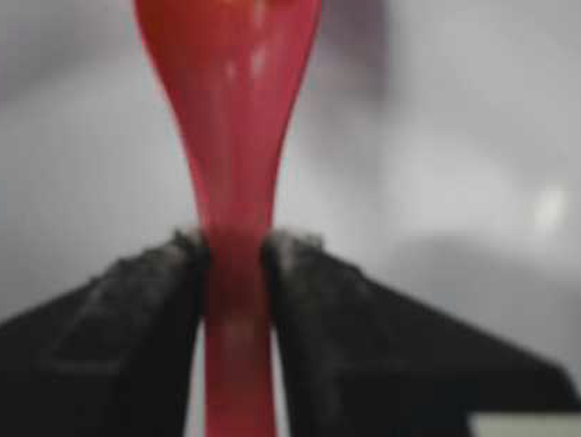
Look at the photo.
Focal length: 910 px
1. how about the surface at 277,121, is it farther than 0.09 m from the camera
yes
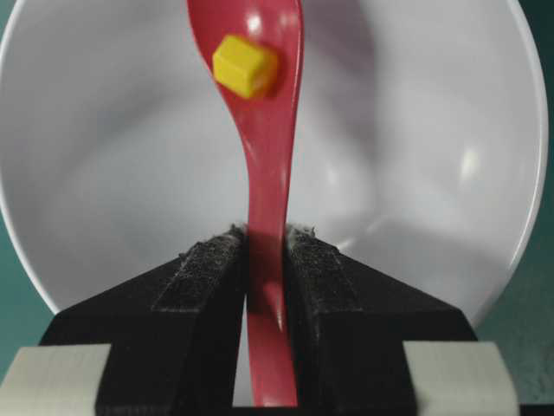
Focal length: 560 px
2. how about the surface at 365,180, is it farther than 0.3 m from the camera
no
